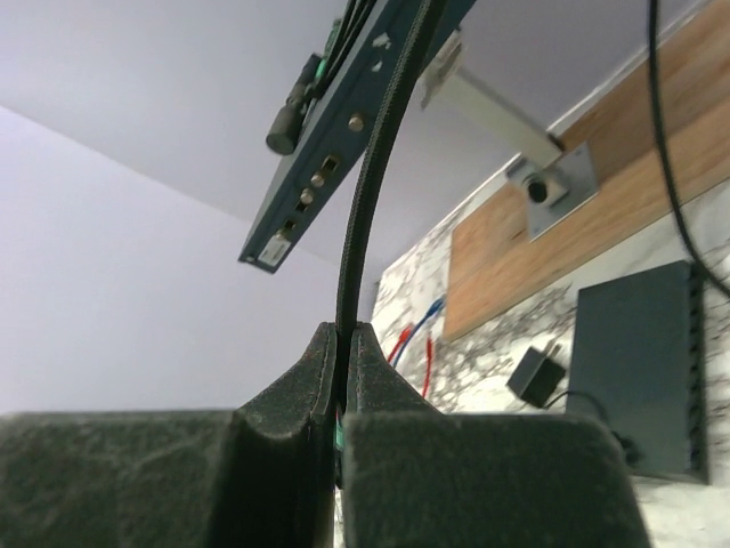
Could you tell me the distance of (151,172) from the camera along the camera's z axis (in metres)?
0.92

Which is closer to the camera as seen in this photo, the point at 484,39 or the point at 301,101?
the point at 301,101

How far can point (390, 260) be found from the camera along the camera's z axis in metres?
1.00

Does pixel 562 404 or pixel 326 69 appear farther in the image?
pixel 562 404

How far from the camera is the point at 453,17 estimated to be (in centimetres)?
25.6

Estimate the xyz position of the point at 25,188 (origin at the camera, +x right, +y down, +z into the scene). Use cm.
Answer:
(-62.1, -15.9, 80.3)

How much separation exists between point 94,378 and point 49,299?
6.13 inches

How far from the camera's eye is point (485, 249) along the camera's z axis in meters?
0.64

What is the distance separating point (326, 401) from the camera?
0.09 metres

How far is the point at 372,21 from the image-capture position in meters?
0.28

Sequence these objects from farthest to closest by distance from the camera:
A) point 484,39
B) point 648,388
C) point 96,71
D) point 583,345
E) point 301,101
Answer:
point 96,71 > point 484,39 > point 301,101 > point 583,345 > point 648,388

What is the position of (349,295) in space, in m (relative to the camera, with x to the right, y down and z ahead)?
(-0.005, 0.005, 0.132)

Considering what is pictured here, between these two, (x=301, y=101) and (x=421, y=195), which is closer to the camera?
(x=301, y=101)

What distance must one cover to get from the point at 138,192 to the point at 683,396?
944mm

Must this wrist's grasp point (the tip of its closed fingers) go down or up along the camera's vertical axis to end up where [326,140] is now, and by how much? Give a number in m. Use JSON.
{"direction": "up", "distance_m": 0.124}

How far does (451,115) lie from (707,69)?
1.090ft

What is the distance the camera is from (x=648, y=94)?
18.64 inches

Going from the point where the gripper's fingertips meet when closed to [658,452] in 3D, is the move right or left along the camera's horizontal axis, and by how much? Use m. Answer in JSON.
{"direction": "right", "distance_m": 0.198}

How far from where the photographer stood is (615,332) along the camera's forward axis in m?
0.36

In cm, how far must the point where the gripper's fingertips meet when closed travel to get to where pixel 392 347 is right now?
66.1

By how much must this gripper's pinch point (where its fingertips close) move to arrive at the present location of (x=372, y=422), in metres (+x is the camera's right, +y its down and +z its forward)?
(0.006, -0.009, -0.115)

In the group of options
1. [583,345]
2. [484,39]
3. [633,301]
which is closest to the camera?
[633,301]

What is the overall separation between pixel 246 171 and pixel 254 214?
0.12 metres

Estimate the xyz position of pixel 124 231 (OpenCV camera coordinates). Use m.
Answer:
(-0.467, -0.087, 0.854)

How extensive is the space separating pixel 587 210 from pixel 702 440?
0.26m

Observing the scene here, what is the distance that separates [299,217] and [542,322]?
0.28 m

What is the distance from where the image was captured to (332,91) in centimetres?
32.1
